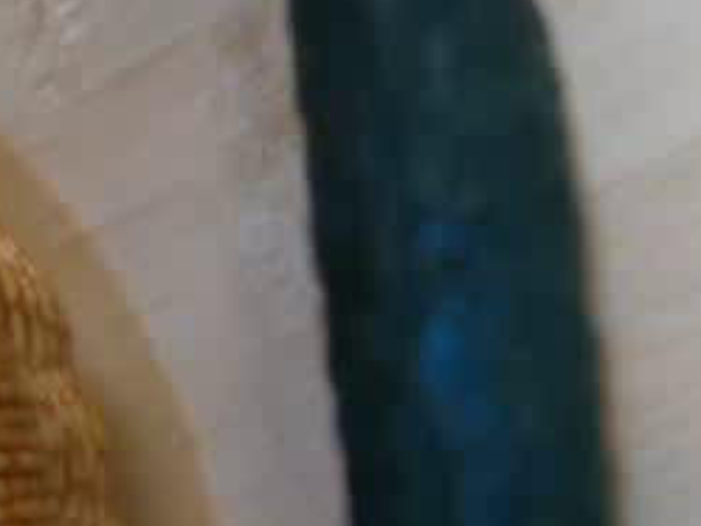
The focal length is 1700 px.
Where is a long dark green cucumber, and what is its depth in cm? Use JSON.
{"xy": [449, 234], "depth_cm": 25.1}
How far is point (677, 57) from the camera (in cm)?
24.1
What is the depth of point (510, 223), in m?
0.249
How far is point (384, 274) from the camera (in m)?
0.256
